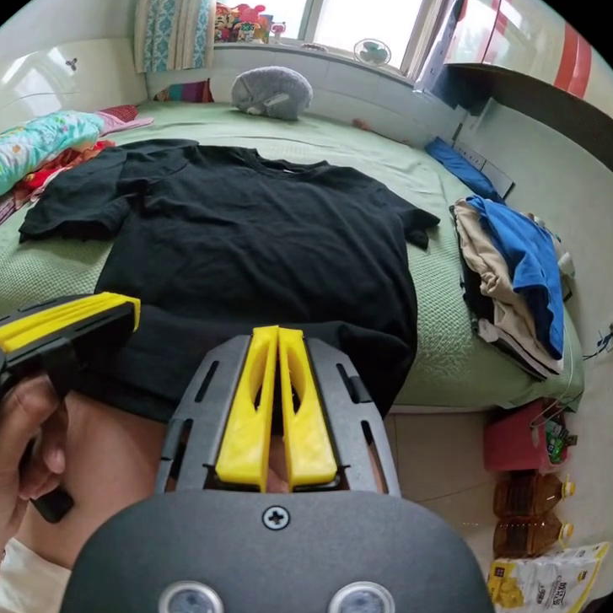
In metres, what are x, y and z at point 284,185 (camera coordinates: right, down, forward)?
(-0.041, -0.254, 0.463)

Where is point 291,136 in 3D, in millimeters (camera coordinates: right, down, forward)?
(-42, -646, 772)

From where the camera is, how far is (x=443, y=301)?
34.6 cm

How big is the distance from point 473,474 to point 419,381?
2.605 feet

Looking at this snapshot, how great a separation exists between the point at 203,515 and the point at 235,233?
1.157ft

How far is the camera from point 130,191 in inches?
12.63

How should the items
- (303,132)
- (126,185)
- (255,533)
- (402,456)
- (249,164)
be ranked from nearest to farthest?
1. (255,533)
2. (126,185)
3. (249,164)
4. (402,456)
5. (303,132)

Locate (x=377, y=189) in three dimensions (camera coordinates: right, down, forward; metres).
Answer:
(0.164, -0.270, 0.500)

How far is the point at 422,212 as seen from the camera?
44.6cm

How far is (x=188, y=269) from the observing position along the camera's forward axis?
0.29 metres

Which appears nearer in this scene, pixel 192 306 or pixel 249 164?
pixel 192 306

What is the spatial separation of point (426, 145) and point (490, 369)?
174.0 centimetres

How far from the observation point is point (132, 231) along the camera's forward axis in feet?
0.99

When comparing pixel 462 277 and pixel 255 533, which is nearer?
pixel 255 533

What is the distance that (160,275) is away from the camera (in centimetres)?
27.3

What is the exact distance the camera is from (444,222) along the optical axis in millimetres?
531

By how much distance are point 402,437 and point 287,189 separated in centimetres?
79.7

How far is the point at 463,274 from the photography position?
0.39 m

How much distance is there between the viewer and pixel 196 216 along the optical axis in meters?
0.35

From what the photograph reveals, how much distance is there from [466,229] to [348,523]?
1.715ft

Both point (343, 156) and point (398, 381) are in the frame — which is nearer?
point (398, 381)

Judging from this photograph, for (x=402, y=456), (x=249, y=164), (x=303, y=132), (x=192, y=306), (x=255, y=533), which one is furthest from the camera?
(x=303, y=132)

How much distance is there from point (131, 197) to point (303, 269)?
325mm
